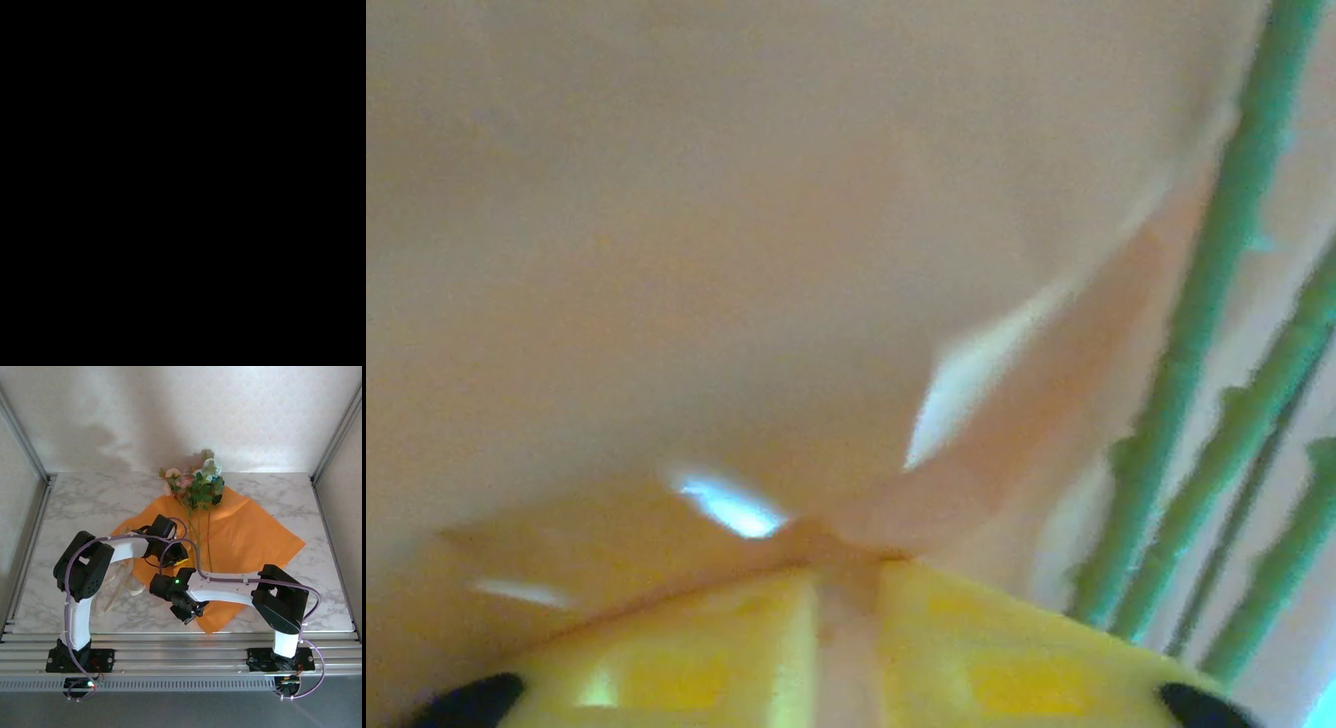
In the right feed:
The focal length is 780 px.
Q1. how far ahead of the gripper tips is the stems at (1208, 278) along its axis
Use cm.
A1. 4.0cm.

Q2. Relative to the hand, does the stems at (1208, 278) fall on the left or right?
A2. Right.

